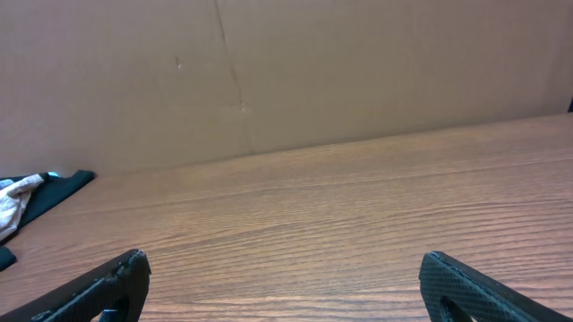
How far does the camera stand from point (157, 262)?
1.272 feet

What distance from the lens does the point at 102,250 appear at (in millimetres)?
433

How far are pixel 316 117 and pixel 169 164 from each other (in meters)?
0.355

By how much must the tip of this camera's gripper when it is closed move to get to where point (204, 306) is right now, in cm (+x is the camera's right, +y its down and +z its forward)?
(-8.5, 12.3, 21.6)

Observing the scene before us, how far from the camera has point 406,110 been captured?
59.0cm

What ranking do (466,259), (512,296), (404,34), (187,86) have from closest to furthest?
(512,296) → (466,259) → (404,34) → (187,86)

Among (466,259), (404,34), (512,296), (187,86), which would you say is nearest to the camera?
(512,296)

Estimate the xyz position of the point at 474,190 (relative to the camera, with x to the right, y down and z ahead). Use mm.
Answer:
(265, 42, 402)

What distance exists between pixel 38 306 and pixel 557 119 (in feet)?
2.489

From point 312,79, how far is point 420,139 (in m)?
0.244

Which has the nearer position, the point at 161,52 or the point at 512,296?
the point at 512,296

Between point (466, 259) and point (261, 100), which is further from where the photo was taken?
point (261, 100)

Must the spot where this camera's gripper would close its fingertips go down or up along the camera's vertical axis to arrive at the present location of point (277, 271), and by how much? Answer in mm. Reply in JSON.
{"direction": "down", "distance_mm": 95}

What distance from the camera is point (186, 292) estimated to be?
0.332 m

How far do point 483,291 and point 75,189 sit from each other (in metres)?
0.778

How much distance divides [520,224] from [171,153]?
628 mm

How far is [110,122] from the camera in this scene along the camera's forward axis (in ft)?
2.059

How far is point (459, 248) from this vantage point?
12.49 inches

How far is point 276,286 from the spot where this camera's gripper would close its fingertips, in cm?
24.5

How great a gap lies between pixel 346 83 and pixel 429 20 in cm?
17.7

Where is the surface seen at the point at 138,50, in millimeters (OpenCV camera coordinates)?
(-276, -207, 546)

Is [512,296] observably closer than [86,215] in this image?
Yes

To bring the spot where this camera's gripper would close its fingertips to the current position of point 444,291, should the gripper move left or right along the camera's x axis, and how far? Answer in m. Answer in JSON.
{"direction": "right", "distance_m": 0.046}

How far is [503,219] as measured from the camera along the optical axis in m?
0.342

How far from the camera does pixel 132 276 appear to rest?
0.279 ft

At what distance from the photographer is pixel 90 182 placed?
2.231 ft

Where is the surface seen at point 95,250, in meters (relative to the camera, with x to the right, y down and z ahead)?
(-0.286, 0.138, 0.437)
